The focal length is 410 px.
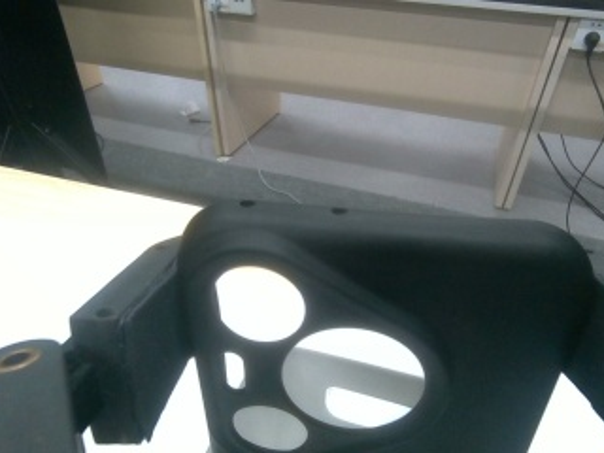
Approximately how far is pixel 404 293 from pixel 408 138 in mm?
2022

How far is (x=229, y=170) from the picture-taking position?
1.73 m

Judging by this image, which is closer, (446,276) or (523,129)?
(446,276)

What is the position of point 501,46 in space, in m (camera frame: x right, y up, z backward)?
(0.624, 0.565, -1.242)

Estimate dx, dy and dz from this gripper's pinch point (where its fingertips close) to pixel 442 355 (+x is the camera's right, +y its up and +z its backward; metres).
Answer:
(0.012, -0.019, 0.032)

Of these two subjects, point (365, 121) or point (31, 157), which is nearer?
point (31, 157)

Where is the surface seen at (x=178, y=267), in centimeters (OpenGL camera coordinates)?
(-2.4, -0.8, -8.3)

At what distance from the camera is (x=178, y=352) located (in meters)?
0.09

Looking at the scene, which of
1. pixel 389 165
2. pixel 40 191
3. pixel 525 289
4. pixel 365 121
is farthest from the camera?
pixel 365 121

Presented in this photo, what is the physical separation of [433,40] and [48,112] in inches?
49.24

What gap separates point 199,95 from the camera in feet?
7.73

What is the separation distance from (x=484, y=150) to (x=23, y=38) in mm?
1793

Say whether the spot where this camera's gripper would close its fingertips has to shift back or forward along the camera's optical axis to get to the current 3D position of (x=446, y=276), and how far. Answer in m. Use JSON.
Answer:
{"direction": "back", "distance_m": 0.037}

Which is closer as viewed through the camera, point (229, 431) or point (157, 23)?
point (229, 431)

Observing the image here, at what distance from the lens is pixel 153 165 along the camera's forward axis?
178.1 centimetres

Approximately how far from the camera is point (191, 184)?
5.434 ft

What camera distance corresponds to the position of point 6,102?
1304 mm

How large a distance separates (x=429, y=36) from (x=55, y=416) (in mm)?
1472

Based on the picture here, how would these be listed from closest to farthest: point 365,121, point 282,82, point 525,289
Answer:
point 525,289, point 282,82, point 365,121

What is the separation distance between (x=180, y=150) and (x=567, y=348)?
1.93 metres

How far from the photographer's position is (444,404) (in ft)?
0.28

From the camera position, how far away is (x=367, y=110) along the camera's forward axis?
7.363 ft

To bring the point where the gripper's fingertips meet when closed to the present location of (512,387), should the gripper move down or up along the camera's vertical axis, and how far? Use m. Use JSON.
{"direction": "down", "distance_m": 0.027}

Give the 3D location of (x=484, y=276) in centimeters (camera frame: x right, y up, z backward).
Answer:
(3.3, -0.9, -7.3)

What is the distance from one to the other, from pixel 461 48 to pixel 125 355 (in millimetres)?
1462

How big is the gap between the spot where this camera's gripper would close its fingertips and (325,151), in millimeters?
1795

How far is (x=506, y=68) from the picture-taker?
1282mm
